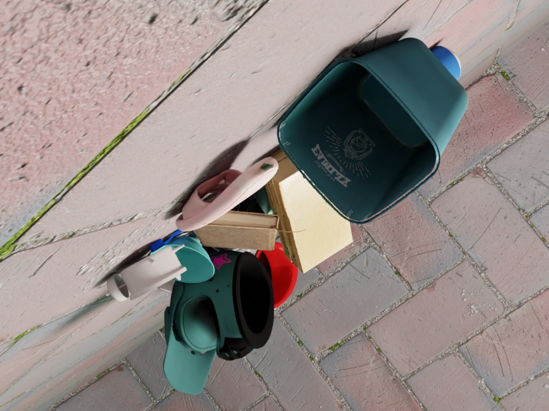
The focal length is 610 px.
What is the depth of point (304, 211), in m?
1.086
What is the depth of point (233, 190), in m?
0.879
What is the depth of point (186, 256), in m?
1.111
